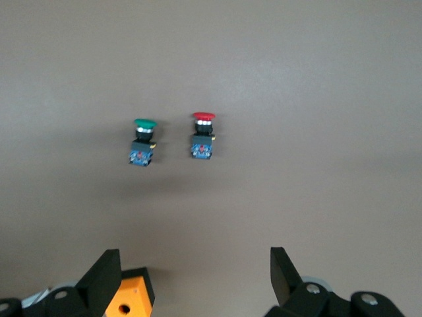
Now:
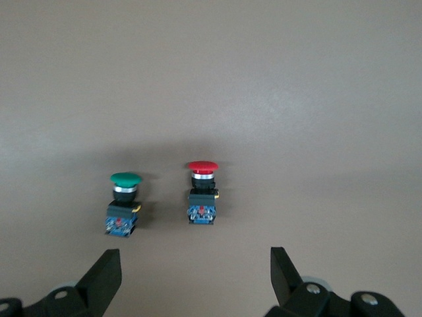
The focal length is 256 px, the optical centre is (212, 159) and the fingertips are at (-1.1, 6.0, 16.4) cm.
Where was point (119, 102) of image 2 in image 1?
[141, 62]
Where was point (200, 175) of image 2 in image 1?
[201, 121]
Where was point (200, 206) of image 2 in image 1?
[200, 145]
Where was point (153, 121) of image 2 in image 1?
[167, 79]
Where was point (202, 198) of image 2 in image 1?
[202, 139]
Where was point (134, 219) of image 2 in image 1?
[151, 154]
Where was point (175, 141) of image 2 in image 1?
[183, 96]
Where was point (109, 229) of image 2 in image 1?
[132, 160]
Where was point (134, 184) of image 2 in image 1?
[151, 126]
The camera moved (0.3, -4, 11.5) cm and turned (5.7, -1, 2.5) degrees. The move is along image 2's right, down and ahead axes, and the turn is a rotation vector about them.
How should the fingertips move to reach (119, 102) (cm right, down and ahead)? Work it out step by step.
Match in image 1: (141, 62)
Lens distortion: small
Corrected for the turn = (141, 62) rotated by (-5.7, 1, -2.5) degrees = (144, 93)
Disparity in x = 144 − 119 = 25 px
Pixels from centre = 144 − 212 = -68 px
Depth = (focal length × move right − pixels from centre × move ahead) ÷ disparity = (256 × 0.3 − (-68) × 11.5) ÷ 25 = (76.8 − (-782)) ÷ 25 = 858.8 ÷ 25 = 34.4 cm
Right of the camera ≈ -12.6 cm
Down from the camera ≈ -7.8 cm
From the fingertips = (right, down, depth) − fingertips = (-12.6, -7.8, 34.4) − (-1.1, 6.0, 16.4) = (-11.5, -13.8, 18.0) cm
Between the fingers? no
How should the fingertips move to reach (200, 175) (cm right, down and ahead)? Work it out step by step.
Match in image 1: (201, 121)
Lens distortion: small
Corrected for the turn = (201, 121) rotated by (-5.7, 1, -2.5) degrees = (204, 147)
Disparity in y = 147 − 175 = -28 px
Pixels from centre = 147 − 159 = -12 px
Depth = (focal length × move down − pixels from centre × move ahead) ÷ disparity = (256 × (-4) − (-12) × 11.5) ÷ (-28) = (-1024 − (-138)) ÷ (-28) = -886 ÷ (-28) = 31.6 cm
Right of the camera = (x − centre x) × depth ÷ focal length = (200 − 212) × 31.6 ÷ 256 = -1.5 cm
Down from the camera = (y − centre y) × depth ÷ focal length = (175 − 159) × 31.6 ÷ 256 = 2.0 cm
From the fingertips = (right, down, depth) − fingertips = (-1.5, 2.0, 31.6) − (-1.1, 6.0, 16.4) = (-0.4, -4.0, 15.2) cm
Between the fingers? no
